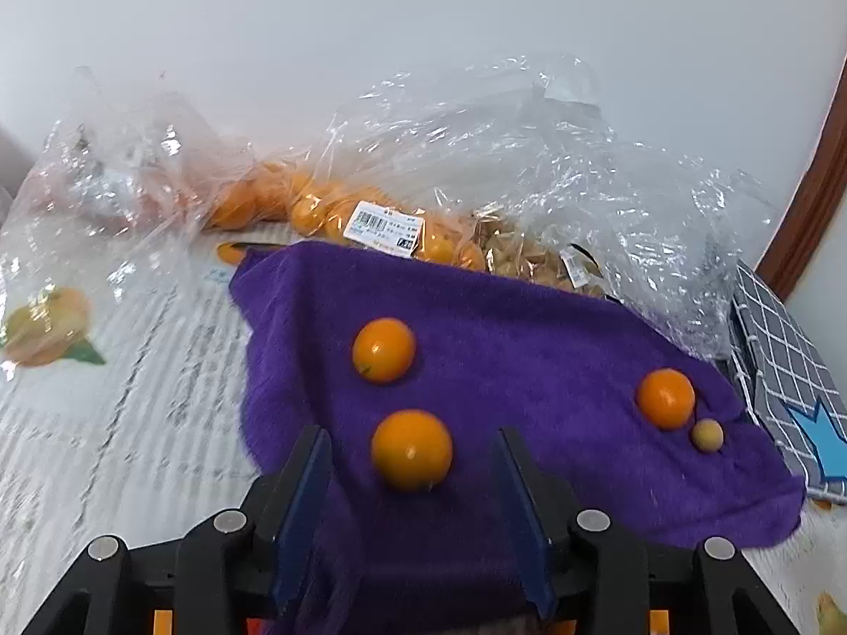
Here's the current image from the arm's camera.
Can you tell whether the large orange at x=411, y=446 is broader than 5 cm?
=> Nope.
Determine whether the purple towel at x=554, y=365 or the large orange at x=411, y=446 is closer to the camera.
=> The large orange is closest.
